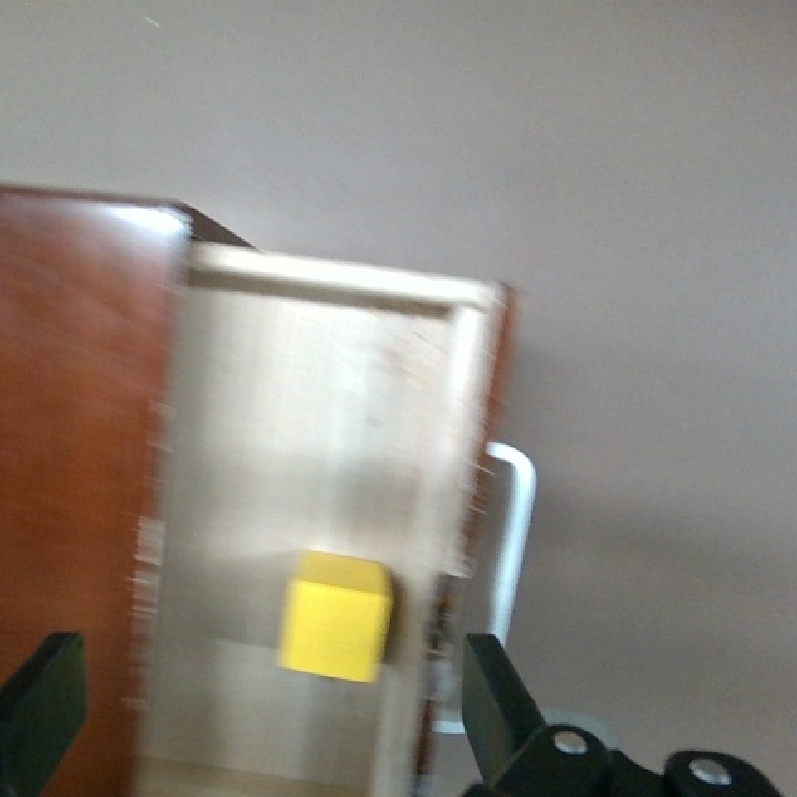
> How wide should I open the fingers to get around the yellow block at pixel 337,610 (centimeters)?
around 5.4 centimetres
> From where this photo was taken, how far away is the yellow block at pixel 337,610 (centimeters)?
around 33.6 centimetres
